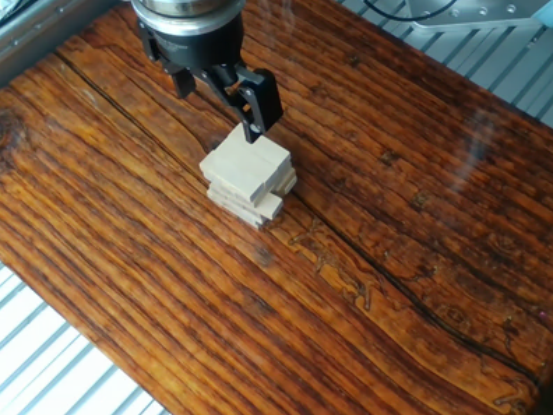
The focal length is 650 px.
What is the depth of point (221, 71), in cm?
54.8
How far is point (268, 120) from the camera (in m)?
0.58
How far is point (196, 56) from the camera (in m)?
0.52
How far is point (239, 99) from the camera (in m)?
0.58
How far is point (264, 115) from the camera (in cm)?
57.9
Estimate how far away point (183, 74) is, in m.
0.64
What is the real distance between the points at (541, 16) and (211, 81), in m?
0.53
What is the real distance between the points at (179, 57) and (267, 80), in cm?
7.4
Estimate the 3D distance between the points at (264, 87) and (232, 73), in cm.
3.0
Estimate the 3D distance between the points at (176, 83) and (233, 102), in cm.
9.3
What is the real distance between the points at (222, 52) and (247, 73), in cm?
3.0
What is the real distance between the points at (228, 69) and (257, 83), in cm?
2.9
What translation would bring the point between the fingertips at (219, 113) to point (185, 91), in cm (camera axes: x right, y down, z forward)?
-3.7, -2.3, 0.6
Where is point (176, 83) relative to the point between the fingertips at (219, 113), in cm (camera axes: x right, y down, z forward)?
-4.0, -2.9, -1.3
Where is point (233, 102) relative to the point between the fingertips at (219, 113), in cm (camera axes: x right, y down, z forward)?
2.6, -0.3, -7.2
